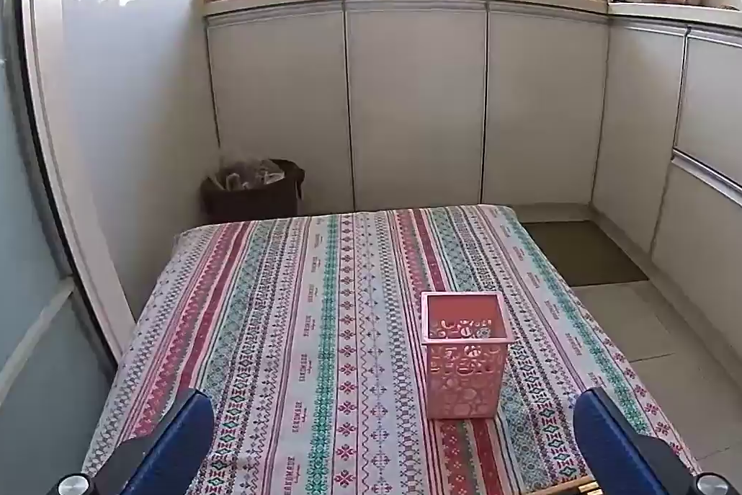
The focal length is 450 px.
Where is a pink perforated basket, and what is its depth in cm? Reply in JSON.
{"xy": [466, 377], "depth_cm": 38.9}
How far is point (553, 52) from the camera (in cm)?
117.7
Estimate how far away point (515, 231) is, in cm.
74.7
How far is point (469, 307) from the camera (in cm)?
43.0
